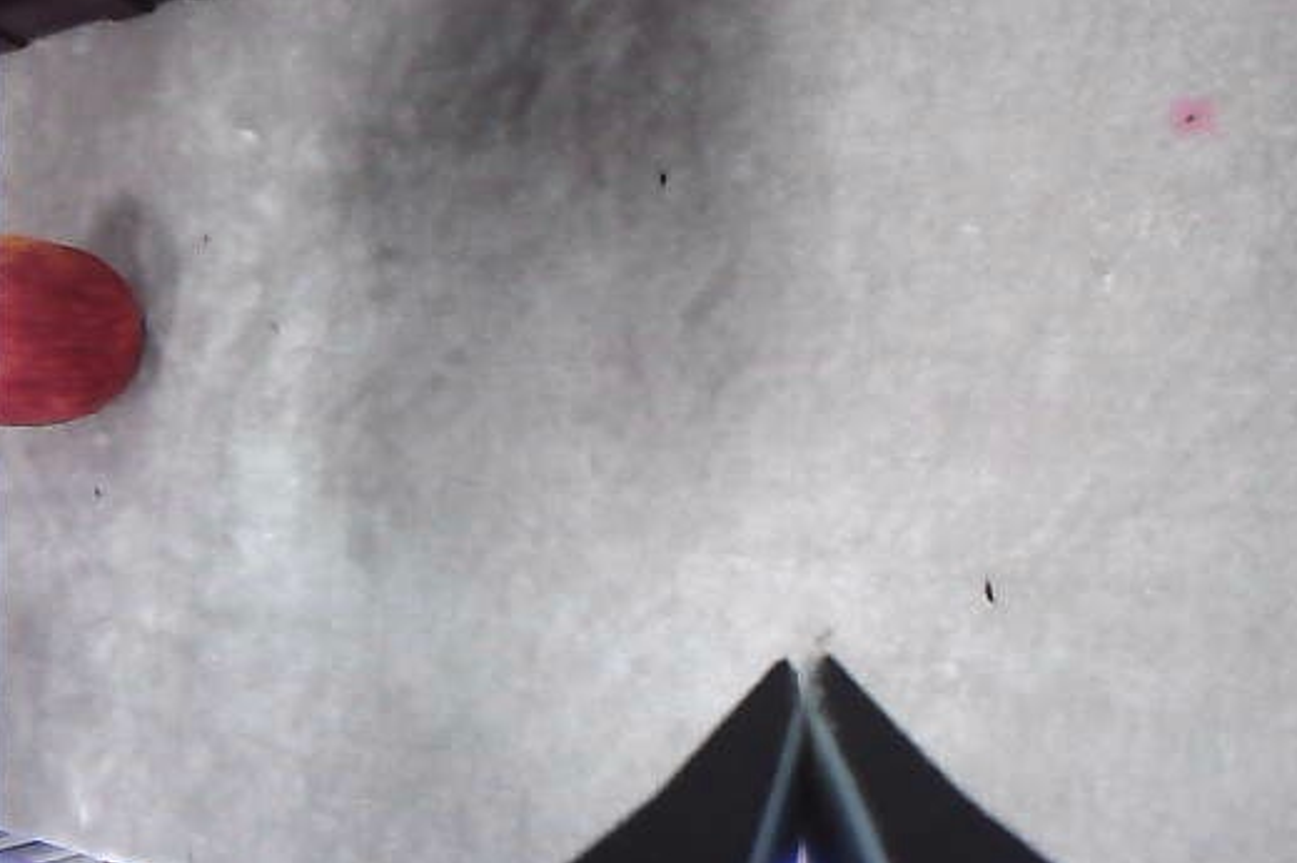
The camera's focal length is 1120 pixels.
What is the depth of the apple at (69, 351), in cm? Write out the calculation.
Actual size ≈ 6.8 cm
Edge pixels: (69, 245), (69, 420)
Size in the image = 420 - 245 = 175 px
Distance = focal length * actual size / size in the image = 1120 * 6.8 / 175 = 43.5 cm
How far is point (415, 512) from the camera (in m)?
0.401
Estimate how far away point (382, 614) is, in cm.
40.7
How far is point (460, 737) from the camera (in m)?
0.391
